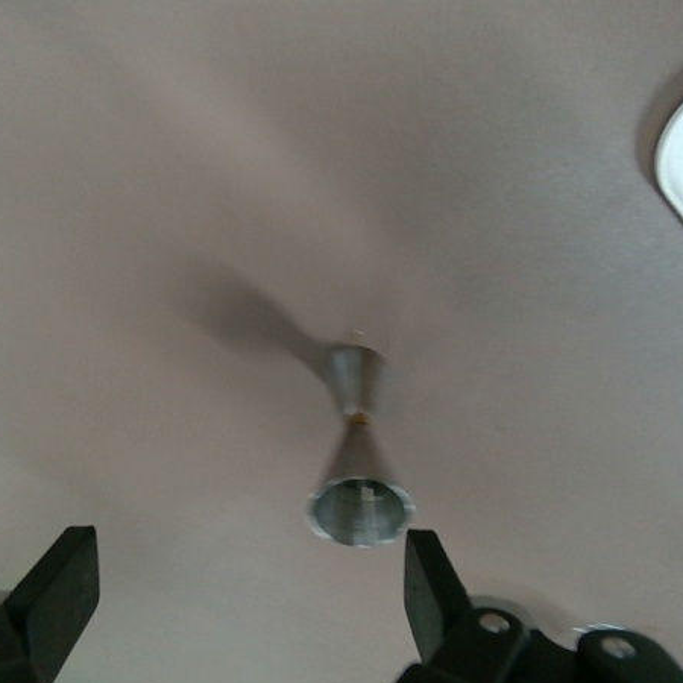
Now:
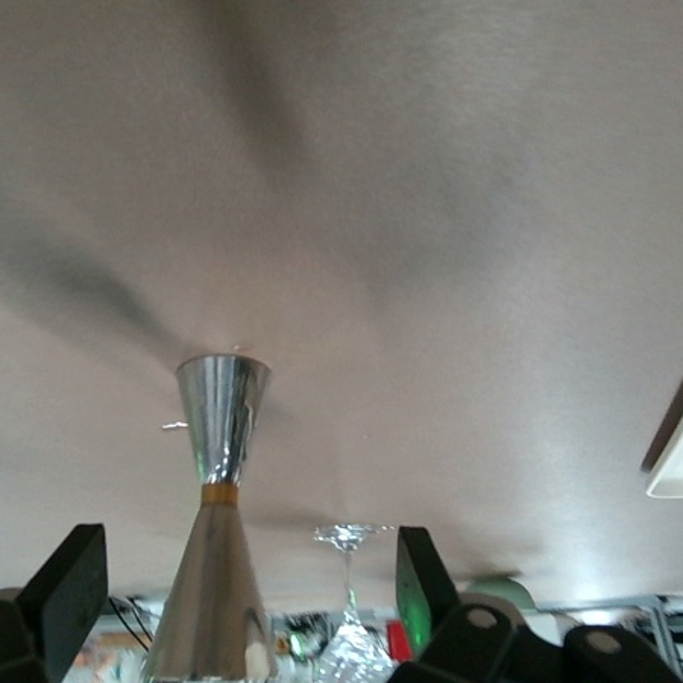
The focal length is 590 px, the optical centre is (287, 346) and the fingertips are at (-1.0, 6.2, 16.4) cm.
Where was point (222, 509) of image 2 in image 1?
[359, 426]
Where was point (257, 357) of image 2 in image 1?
[375, 348]
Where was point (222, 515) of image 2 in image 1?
[360, 429]
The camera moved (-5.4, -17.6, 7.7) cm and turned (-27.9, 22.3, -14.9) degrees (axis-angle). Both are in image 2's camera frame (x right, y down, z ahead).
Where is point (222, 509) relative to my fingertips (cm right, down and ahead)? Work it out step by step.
Match in image 1: (359, 426)
Lens distortion: small
Without the rotation = (359, 426) rotated by (27.9, -22.3, 14.9) degrees = (136, 111)
Parallax in y = 111 - 509 = -398 px
Pixels from centre = 111 - 346 = -235 px
Depth = (focal length × move down - pixels from centre × move ahead) / parallax = (590 × (-17.6) - (-235) × 7.7) / (-398) = (-10384 - (-1809.5)) / (-398) = -8574.5 / (-398) = 21.5 cm
Right of the camera = (x - centre x) × depth / focal length = (222 - 287) × 21.5 / 590 = -2.4 cm
Down from the camera = (y - centre y) × depth / focal length = (509 - 346) × 21.5 / 590 = 5.9 cm
Offset = (right, down, depth) - fingertips = (-2.4, 5.9, 21.5) - (-1.0, 6.2, 16.4) = (-1.4, -0.3, 5.1) cm
Between the fingers? no
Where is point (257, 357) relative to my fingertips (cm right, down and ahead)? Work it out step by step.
Match in image 1: (375, 348)
Lens distortion: small
Without the rotation = (375, 348) rotated by (27.9, -22.3, 14.9) degrees = (175, 27)
Parallax in y = 27 - 357 = -330 px
Pixels from centre = 27 - 346 = -319 px
Depth = (focal length × move down - pixels from centre × move ahead) / parallax = (590 × (-17.6) - (-319) × 7.7) / (-330) = (-10384 - (-2456.3)) / (-330) = -7927.7 / (-330) = 24.0 cm
Right of the camera = (x - centre x) × depth / focal length = (257 - 287) × 24.0 / 590 = -1.2 cm
Down from the camera = (y - centre y) × depth / focal length = (357 - 346) × 24.0 / 590 = 0.4 cm
Offset = (right, down, depth) - fingertips = (-1.2, 0.4, 24.0) - (-1.0, 6.2, 16.4) = (-0.2, -5.8, 7.6) cm
Between the fingers? no
